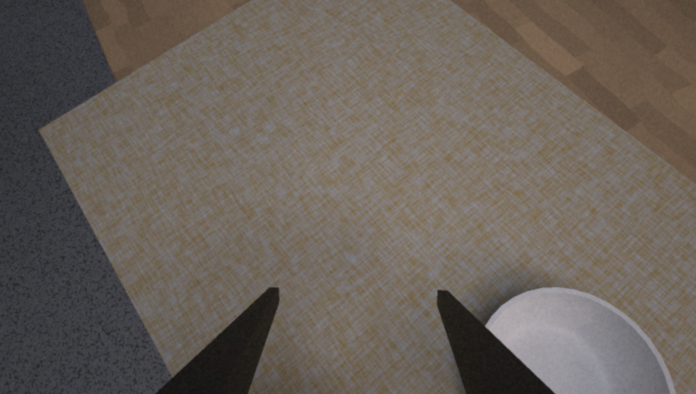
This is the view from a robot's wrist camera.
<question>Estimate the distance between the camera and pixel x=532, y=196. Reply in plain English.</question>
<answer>The camera sees pixel x=532, y=196 at a depth of 27.9 cm.</answer>
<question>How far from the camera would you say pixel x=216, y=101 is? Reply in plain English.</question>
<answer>The scene depth at pixel x=216, y=101 is 32.9 cm.</answer>
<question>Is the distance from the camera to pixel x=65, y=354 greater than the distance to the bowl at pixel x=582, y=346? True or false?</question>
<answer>True</answer>
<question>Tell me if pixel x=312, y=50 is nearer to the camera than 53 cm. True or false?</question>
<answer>True</answer>
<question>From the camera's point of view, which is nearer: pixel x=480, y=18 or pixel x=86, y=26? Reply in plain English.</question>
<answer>For pixel x=480, y=18 versus pixel x=86, y=26, closer to the camera is pixel x=480, y=18.</answer>
